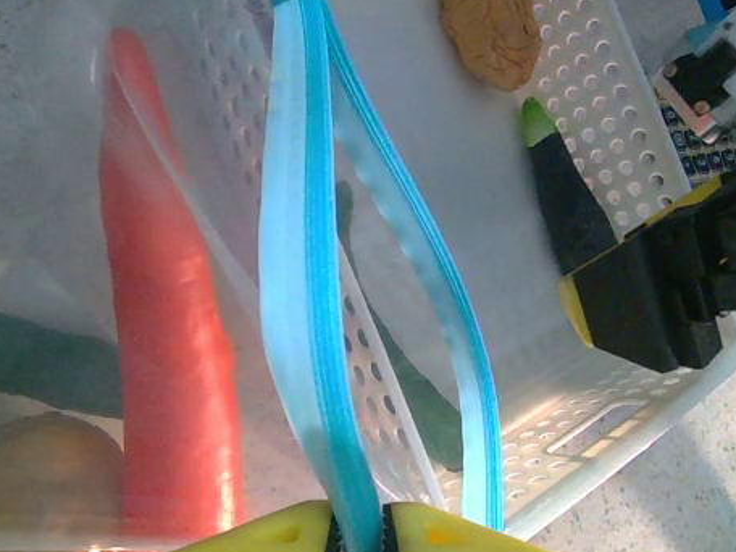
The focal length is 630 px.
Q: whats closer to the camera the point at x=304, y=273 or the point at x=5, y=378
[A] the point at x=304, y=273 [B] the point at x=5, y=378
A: A
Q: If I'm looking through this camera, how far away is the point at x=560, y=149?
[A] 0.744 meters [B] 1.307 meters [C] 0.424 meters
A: C
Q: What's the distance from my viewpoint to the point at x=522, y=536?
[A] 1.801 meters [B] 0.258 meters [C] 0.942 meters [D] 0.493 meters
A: B
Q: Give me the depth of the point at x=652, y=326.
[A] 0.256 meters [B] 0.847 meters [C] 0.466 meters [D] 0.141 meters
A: A
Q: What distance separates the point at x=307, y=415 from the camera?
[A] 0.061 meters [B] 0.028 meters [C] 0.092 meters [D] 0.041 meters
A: C
